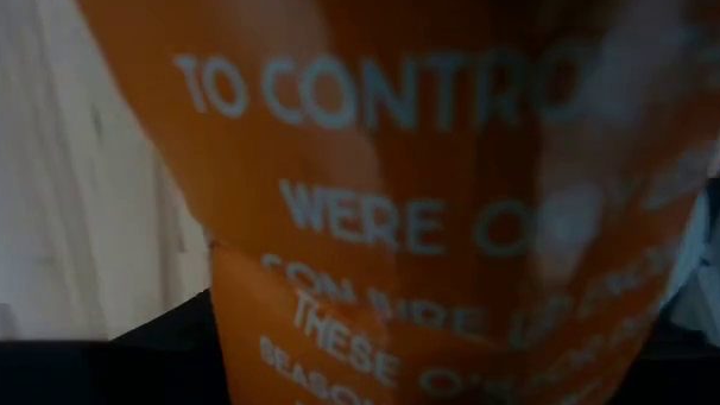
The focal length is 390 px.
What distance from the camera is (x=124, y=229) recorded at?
29.5 cm

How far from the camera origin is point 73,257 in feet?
0.975

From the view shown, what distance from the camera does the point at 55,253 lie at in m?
0.294

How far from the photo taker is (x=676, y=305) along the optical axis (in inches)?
14.59

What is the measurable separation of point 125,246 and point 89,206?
1.57 inches

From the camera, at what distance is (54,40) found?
0.241 m

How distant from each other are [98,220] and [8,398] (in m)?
0.305

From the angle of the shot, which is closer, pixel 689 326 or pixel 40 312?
pixel 40 312

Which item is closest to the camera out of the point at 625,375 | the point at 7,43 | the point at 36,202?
the point at 625,375

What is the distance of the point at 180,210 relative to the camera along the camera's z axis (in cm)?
29.6

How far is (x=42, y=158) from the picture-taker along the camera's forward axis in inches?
10.50

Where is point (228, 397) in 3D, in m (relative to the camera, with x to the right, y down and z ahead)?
(-0.023, 0.034, 0.066)

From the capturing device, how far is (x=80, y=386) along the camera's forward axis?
0.035 m

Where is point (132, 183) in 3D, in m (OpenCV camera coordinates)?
(-0.169, -0.014, 0.283)

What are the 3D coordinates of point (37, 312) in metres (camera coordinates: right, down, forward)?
(-0.266, 0.091, 0.311)

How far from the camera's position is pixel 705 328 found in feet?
1.146

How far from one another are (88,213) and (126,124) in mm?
78

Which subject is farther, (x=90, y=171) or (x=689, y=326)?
(x=689, y=326)

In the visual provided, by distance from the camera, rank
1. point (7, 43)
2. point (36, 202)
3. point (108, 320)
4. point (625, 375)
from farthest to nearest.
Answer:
point (108, 320), point (36, 202), point (7, 43), point (625, 375)

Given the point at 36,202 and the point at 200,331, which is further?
the point at 36,202

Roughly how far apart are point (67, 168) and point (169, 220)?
7.7 cm

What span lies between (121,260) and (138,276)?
0.018 metres

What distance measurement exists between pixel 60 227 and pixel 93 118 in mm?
92
